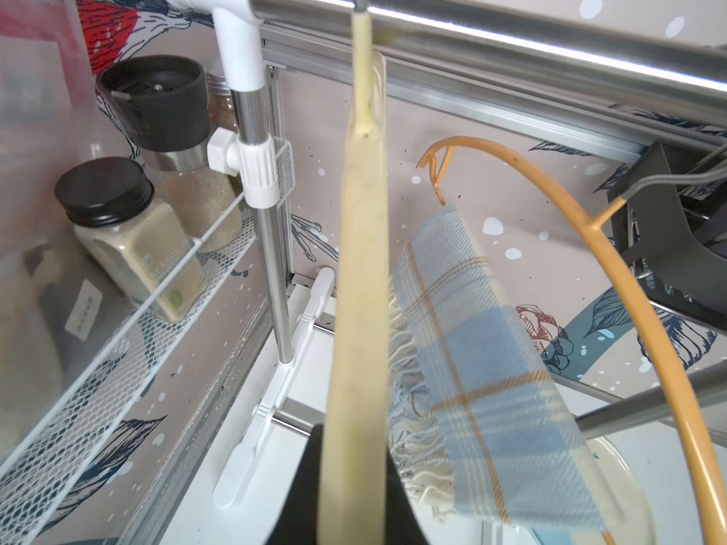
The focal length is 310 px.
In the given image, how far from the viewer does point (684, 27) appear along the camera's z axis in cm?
26.6

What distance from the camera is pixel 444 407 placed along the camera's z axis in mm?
276

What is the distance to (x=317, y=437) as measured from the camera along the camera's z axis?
0.285 ft

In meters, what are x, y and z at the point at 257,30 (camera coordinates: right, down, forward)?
(-0.057, -0.122, 0.159)

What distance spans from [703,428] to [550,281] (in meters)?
0.414

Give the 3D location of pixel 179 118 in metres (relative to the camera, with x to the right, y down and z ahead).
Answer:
(-0.118, -0.092, 0.187)

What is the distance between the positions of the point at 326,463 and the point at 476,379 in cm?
22.1

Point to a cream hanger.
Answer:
(362, 282)

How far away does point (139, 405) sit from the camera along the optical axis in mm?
374

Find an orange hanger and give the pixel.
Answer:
(626,282)

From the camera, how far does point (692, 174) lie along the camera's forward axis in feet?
0.842

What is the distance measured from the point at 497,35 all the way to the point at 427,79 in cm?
20.6

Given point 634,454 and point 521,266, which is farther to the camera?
point 634,454

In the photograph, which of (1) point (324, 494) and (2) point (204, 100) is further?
(2) point (204, 100)

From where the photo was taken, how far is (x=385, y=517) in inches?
2.47

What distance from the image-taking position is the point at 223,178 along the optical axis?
243 millimetres

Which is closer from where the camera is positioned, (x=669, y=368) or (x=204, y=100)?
(x=669, y=368)

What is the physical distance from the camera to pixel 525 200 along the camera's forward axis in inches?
16.51

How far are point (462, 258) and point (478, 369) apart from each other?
90 mm
